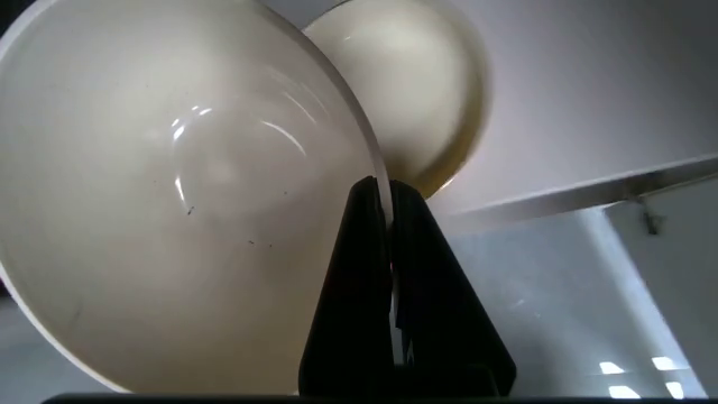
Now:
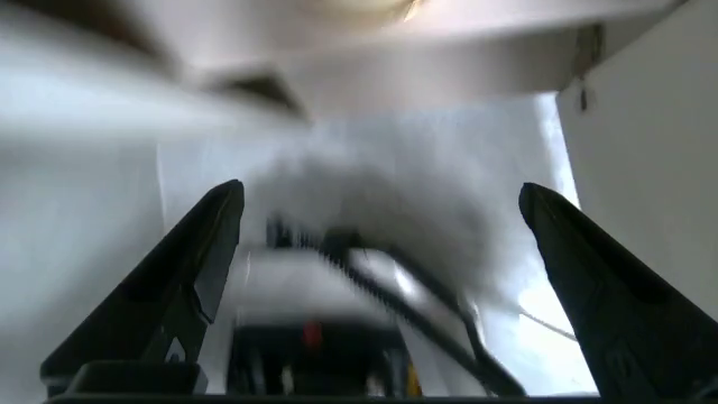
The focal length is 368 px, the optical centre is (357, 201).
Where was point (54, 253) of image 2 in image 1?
out of view
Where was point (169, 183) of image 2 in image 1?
hidden
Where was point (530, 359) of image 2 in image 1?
out of view
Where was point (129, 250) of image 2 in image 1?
out of view
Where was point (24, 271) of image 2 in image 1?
out of view
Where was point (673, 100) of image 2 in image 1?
out of view
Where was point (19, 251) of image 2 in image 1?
out of view
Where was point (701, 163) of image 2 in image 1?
out of view
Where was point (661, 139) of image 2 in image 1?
out of view
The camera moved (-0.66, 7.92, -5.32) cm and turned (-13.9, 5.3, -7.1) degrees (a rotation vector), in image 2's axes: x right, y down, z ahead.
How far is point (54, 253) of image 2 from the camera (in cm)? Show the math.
Same point in image 1: out of view, so can't triangulate
Depth ≈ 62.7 cm
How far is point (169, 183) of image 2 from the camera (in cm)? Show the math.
Same point in image 1: hidden, so can't triangulate
Depth ≈ 83.5 cm
